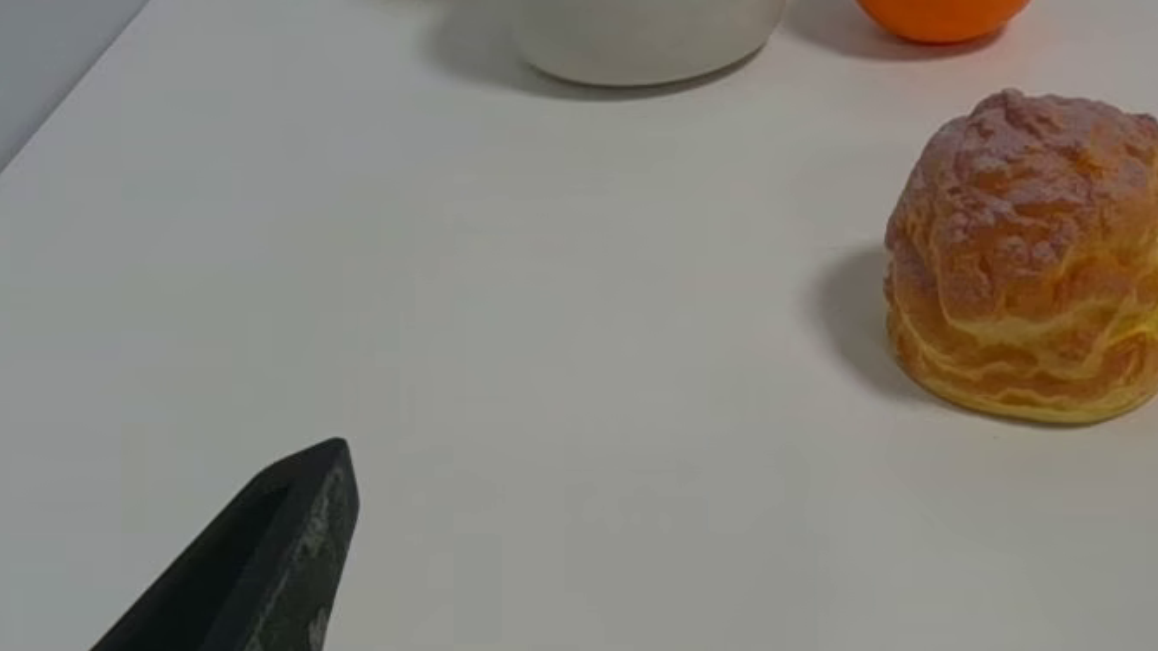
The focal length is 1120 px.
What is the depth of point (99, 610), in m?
0.239
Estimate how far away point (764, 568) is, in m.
0.230
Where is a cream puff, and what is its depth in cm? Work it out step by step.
Pixel: (1055, 260)
Opposite edges: (1032, 421), (1075, 98)
Apparent size = √((1075 − 1032)² + (421 − 98)²) = 326 px
True size ≈ 6.9 cm
Distance from the camera = focal length × true size / apparent size = 1120 × 6.9 / 326 = 23.7 cm
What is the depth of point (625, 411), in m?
0.268
